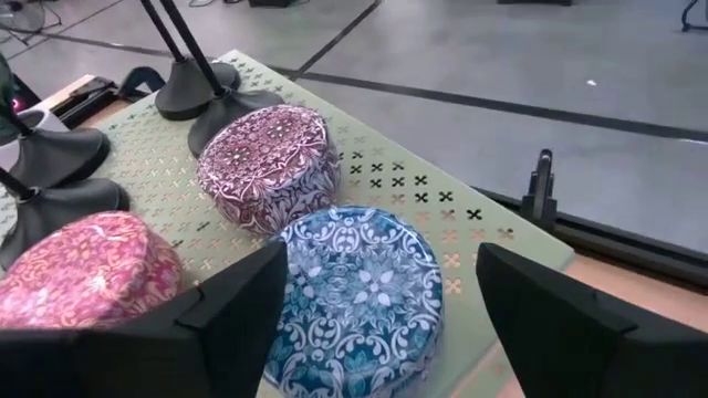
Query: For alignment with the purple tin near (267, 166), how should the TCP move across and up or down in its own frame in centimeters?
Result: Slide 4.6 cm to the left and 1.5 cm up.
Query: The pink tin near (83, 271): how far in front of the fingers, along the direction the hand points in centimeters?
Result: I'd say 1.5 cm.
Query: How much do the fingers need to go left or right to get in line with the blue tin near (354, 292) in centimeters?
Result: 1.0 cm to the left.
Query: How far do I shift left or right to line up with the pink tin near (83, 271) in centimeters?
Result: 10.8 cm to the left.
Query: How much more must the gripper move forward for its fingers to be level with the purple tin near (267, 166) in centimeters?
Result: I'd say 4.7 cm.
